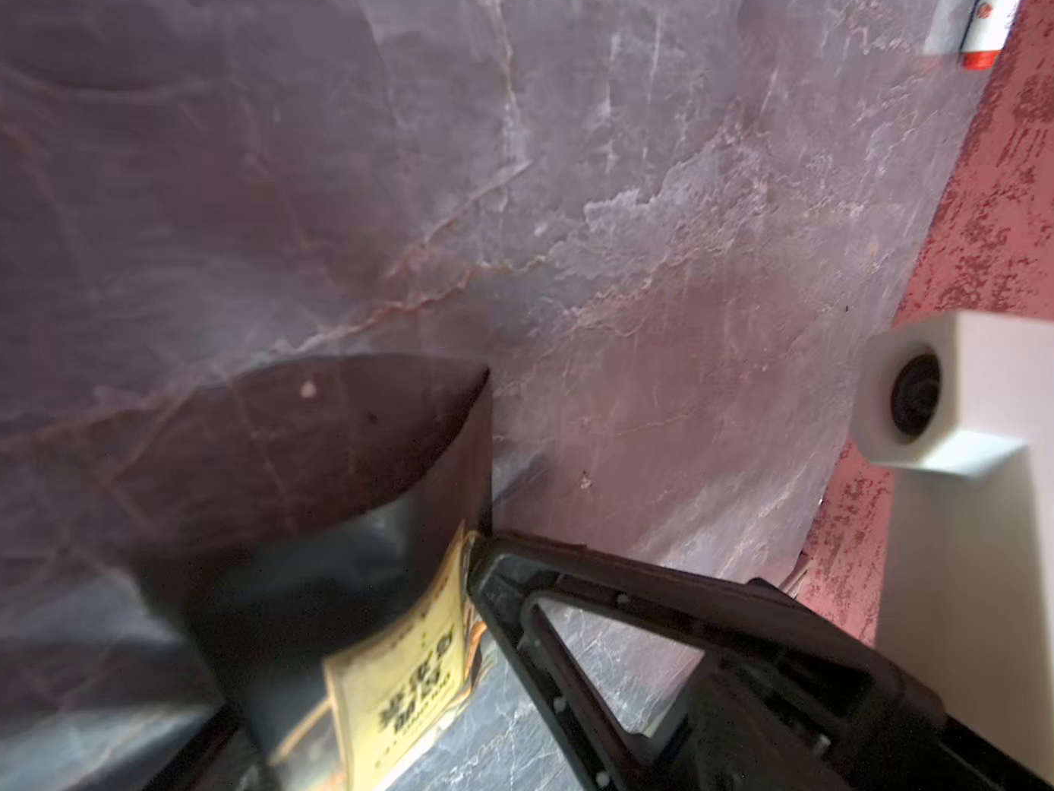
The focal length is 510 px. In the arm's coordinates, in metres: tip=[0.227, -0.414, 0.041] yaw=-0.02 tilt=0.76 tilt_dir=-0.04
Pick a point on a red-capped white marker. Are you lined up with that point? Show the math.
Red-capped white marker: pixel (992, 42)
Where the gripper would land if it went straight down: (422, 629)
Offset right in the image ≈ 0.362 m
Offset up in the image ≈ 0.123 m
Image right, in the arm's axes = (cos(yaw), sin(yaw)) = (cos(-0.02), sin(-0.02)) = (1.000, -0.020)
Image up, in the arm's axes = (-sin(yaw), cos(yaw)) = (0.020, 1.000)
Move = offset right · image right + offset up · image up = 0.362 · (1.000, -0.020) + 0.123 · (0.020, 1.000) = (0.364, 0.116) m
Goal = tip + move = (0.227, -0.414) + (0.364, 0.116) = (0.591, -0.298) m
Length of the move = √(0.364² + 0.116²) = 0.382 m
Lined up (within 0.02 m)? 0.382 ≥ 0.02, so no
